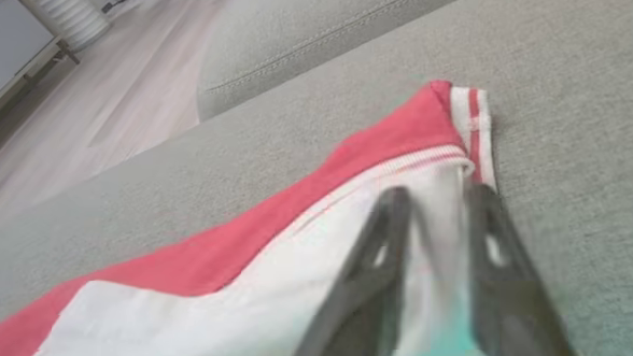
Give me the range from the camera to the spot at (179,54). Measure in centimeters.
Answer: Looks like 213.5 cm.
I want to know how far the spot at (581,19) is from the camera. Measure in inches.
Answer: The depth is 8.5 in.
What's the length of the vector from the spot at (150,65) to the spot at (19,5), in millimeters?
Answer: My estimate is 1069 mm.
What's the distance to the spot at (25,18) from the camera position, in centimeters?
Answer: I'd say 286.5 cm.
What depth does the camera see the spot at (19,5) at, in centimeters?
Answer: About 285.9 cm from the camera.
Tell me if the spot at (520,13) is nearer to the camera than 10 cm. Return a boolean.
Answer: False
